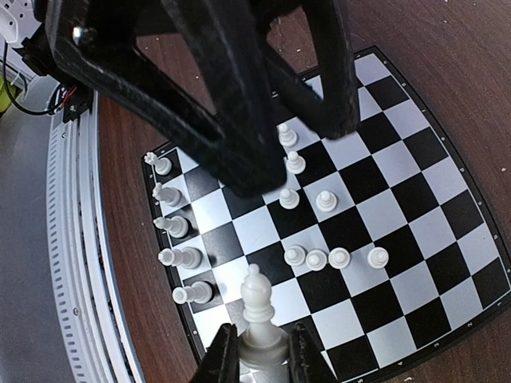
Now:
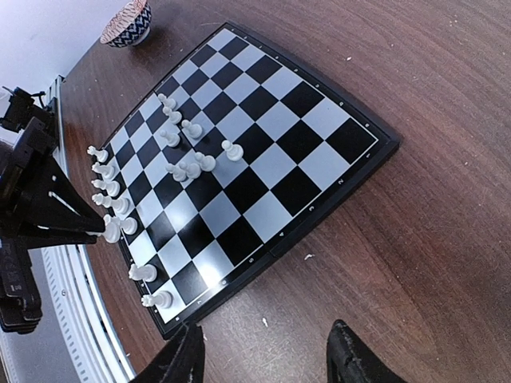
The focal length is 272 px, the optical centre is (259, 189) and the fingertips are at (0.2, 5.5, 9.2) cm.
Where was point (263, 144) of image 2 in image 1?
[411, 258]
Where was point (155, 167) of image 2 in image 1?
[252, 225]
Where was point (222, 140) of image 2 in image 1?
[363, 232]
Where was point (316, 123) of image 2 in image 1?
[469, 252]
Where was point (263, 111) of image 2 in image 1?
[419, 212]
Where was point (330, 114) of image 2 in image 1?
[483, 246]
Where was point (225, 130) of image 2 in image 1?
[368, 218]
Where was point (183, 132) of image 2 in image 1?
[305, 192]
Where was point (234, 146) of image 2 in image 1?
[379, 250]
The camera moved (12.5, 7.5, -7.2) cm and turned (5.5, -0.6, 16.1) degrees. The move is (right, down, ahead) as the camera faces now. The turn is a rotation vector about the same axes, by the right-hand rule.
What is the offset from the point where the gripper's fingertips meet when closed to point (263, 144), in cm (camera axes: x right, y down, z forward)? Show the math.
Match in image 1: (411, 258)
Lens distortion: too large to triangulate
Estimated depth ≈ 24.4 cm
Right of the camera = (x − centre x) × depth / focal length = (263 − 259) × 24.4 / 272 = 0.4 cm
Down from the camera = (y − centre y) × depth / focal length = (144 − 189) × 24.4 / 272 = -4.0 cm
From the fingertips = (right, down, depth) − fingertips = (0.4, -4.0, 24.4) − (0.2, 5.5, 9.2) = (0.2, -9.5, 15.2) cm
Between the fingers? no
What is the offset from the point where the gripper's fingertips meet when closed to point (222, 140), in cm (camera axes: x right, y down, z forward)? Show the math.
Match in image 1: (363, 232)
Lens distortion: small
Without the rotation = (363, 232) rotated by (-5.5, 0.6, -16.1) degrees = (379, 227)
Parallax in x = 379 − 222 = 157 px
Pixels from centre = 379 − 259 = 120 px
Depth = (focal length × move right − pixels from centre × move ahead) / parallax = (272 × 12.5 − 120 × (-7.2)) / 157 = (3400 − (-864)) / 157 = 4264 / 157 = 27.2 cm
Right of the camera = (x − centre x) × depth / focal length = (222 − 259) × 27.2 / 272 = -3.7 cm
Down from the camera = (y − centre y) × depth / focal length = (140 − 189) × 27.2 / 272 = -4.9 cm
From the fingertips = (right, down, depth) − fingertips = (-3.7, -4.9, 27.2) − (0.2, 5.5, 9.2) = (-3.9, -10.4, 18.0) cm
Between the fingers? no
